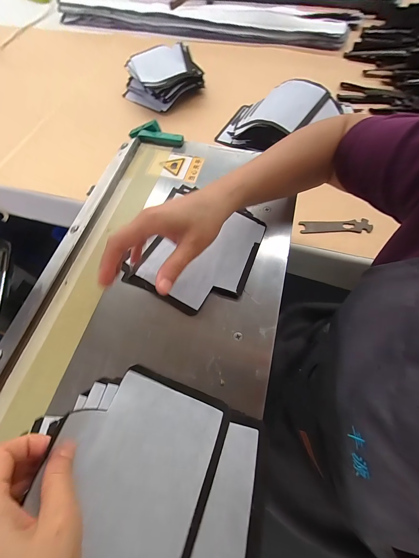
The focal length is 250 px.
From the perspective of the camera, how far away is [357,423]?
227 mm

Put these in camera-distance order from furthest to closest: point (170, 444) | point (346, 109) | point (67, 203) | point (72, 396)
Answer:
1. point (346, 109)
2. point (67, 203)
3. point (72, 396)
4. point (170, 444)

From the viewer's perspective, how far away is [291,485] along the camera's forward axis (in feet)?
1.30

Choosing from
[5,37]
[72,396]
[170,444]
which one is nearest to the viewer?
[170,444]

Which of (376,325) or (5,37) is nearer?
(376,325)

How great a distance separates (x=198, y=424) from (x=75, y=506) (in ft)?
0.37

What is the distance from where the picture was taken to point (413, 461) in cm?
17.6

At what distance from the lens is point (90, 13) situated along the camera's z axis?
97.9 centimetres

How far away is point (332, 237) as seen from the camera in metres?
0.49

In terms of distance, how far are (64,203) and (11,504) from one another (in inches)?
22.55

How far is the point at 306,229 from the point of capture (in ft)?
1.64

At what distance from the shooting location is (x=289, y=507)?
1.279 feet

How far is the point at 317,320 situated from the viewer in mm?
508

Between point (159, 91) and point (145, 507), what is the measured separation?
84.0 cm

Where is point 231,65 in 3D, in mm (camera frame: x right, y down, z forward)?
(73, -723, 836)

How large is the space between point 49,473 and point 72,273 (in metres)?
0.23

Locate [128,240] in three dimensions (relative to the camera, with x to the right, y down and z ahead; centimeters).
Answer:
(-7.6, -3.6, 23.3)

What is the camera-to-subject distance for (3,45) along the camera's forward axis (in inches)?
38.52

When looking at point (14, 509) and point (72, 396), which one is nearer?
point (14, 509)

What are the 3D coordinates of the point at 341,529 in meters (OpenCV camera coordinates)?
(0.196, 0.371, 0.367)

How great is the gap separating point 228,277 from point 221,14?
1.19 metres

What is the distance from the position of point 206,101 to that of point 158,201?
52.7 centimetres
